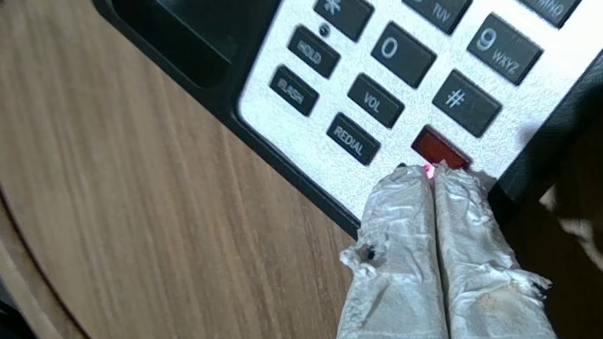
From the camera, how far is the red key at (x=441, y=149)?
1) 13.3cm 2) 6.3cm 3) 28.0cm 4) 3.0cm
1) 13.3cm
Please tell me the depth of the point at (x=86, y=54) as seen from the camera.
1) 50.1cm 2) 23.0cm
2) 23.0cm
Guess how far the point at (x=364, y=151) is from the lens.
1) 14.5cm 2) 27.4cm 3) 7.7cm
1) 14.5cm
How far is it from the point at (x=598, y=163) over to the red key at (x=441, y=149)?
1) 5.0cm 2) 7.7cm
1) 5.0cm
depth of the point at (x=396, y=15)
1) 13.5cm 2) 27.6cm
1) 13.5cm
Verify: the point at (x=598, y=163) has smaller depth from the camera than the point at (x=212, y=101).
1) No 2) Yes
2) Yes
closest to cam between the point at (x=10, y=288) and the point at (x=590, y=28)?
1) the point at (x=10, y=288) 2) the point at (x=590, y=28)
2) the point at (x=590, y=28)
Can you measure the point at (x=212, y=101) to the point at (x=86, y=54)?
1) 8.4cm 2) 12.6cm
1) 8.4cm
